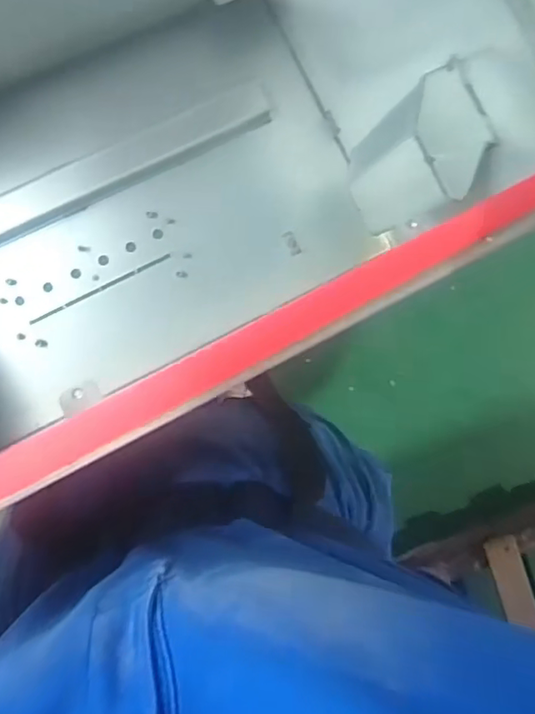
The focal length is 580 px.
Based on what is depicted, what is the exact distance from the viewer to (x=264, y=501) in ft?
1.330

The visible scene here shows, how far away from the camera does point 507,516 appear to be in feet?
4.585

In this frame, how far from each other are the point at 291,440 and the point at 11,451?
0.848ft

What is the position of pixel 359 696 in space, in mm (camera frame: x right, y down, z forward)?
(29, 107, 213)

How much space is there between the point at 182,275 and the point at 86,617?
332 mm

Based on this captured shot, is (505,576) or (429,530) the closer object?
(505,576)

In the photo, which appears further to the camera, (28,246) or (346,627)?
(28,246)

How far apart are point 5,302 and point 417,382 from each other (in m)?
1.013

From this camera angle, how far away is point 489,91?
12.29 inches

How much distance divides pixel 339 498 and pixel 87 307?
273mm

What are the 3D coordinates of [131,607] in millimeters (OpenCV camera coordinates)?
(-56, 96, 251)

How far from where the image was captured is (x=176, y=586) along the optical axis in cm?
25.4

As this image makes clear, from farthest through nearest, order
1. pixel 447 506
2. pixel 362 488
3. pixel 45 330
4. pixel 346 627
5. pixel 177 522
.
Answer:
pixel 447 506
pixel 45 330
pixel 362 488
pixel 177 522
pixel 346 627

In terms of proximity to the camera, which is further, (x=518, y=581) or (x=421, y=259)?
(x=518, y=581)

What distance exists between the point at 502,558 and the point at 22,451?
4.071 ft

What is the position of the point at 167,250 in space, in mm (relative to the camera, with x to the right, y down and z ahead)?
(-95, -104, 526)

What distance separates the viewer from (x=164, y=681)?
0.723 feet

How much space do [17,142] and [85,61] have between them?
3.99 inches

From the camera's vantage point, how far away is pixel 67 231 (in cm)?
51.4

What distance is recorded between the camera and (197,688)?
0.218m

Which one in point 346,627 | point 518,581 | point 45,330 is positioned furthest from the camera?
point 518,581

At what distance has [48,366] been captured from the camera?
519 mm

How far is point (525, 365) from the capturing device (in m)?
1.327
